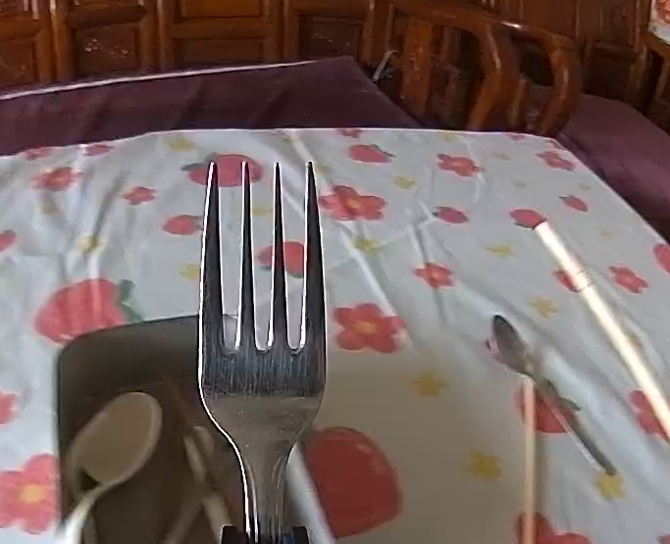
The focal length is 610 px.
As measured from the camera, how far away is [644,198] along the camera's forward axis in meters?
1.000

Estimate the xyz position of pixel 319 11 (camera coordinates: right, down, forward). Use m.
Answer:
(-0.021, -0.590, 1.268)

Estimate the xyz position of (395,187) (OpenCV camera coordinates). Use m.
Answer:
(0.065, -0.090, 0.635)

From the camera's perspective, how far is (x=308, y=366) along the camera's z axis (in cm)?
14.2

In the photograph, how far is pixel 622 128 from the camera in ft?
4.124

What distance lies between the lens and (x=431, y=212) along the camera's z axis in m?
0.603

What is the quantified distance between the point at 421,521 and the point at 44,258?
14.65 inches

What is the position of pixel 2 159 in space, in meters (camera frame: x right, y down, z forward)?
(-0.375, -0.147, 0.617)

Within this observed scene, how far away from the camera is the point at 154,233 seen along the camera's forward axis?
0.518 meters

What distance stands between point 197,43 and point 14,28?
1.300 ft

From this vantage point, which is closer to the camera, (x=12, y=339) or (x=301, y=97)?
(x=12, y=339)

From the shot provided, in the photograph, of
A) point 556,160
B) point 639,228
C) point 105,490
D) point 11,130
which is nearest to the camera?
point 105,490

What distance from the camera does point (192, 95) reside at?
1083 mm

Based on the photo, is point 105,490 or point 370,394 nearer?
point 105,490

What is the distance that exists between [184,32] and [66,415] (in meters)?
1.100

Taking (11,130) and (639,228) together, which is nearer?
(639,228)

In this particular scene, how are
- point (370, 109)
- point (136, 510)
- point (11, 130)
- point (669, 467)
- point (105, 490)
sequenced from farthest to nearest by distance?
point (370, 109) > point (11, 130) > point (669, 467) > point (136, 510) > point (105, 490)

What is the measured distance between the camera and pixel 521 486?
1.151 feet

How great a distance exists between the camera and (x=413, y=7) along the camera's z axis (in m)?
1.080

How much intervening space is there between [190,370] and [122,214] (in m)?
0.236

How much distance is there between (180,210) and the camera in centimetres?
55.3

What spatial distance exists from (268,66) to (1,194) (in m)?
0.807

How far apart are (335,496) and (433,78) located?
0.880 meters
